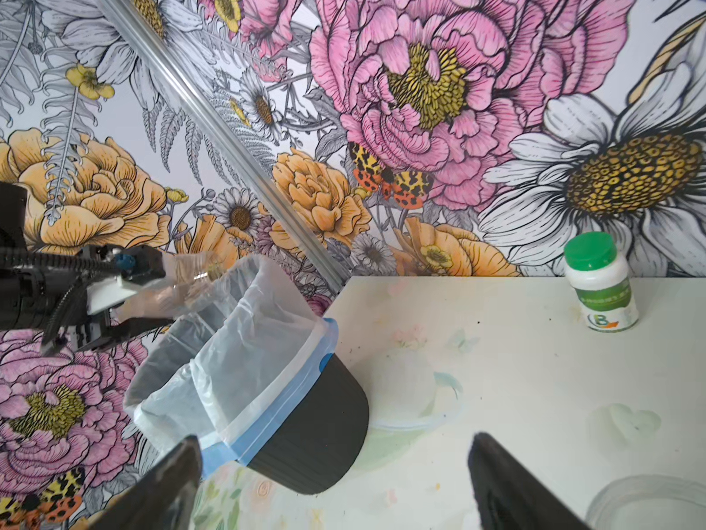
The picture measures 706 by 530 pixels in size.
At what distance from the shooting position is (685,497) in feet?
0.780

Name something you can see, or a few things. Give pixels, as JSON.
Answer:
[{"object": "held jar", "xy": [192, 275]}]

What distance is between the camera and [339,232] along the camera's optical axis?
27.92 inches

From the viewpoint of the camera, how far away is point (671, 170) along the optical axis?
11.70 inches

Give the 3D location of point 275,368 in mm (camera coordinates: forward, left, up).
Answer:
(301, 82, -101)

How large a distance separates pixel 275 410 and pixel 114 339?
20.0 centimetres

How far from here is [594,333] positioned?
1.172 feet

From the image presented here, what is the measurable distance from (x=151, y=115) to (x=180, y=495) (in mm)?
737

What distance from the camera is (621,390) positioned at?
12.06 inches

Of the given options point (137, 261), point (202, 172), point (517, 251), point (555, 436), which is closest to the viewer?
point (137, 261)

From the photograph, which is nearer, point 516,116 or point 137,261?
point 137,261

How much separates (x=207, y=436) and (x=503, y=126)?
1.447 feet

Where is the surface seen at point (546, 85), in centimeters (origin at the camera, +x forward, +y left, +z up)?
(30.5, -18.5, 16.1)

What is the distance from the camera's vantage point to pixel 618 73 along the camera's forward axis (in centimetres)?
27.3

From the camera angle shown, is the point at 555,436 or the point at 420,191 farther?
the point at 420,191

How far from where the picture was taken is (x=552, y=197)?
375 millimetres

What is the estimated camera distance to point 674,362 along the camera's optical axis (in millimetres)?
299

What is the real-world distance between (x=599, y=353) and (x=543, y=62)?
0.285 meters
